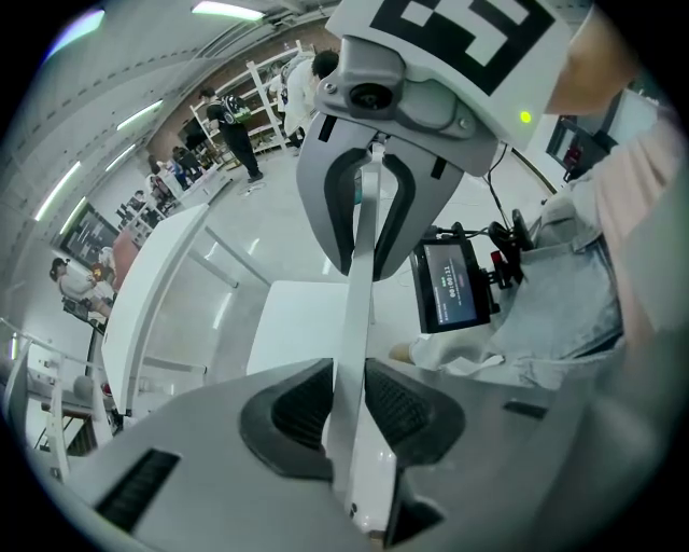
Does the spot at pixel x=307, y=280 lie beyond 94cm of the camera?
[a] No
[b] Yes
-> [b]
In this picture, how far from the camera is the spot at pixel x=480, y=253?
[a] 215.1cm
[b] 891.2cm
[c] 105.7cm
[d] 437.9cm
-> [c]
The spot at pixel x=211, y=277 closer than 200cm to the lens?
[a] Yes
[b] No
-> [a]
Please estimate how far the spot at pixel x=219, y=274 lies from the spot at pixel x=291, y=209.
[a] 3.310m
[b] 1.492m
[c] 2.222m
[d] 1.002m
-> [d]
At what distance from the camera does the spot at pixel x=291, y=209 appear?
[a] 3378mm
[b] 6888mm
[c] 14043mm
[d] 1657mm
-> [d]
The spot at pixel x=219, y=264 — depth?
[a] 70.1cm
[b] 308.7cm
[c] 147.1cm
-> [c]
